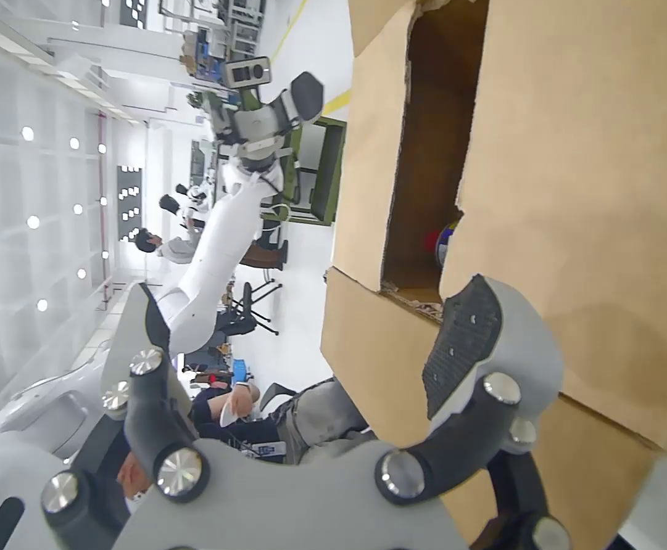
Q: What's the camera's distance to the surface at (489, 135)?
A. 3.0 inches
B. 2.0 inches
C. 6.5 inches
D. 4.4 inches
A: C
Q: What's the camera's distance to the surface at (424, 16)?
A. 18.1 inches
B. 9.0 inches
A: B
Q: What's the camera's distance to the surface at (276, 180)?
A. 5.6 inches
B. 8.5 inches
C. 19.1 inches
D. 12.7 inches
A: C
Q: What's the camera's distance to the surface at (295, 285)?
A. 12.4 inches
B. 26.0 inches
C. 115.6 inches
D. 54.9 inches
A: C
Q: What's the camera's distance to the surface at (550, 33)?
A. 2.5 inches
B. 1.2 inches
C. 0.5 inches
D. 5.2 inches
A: D
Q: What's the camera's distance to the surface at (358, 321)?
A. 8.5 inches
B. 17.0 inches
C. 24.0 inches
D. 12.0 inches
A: D
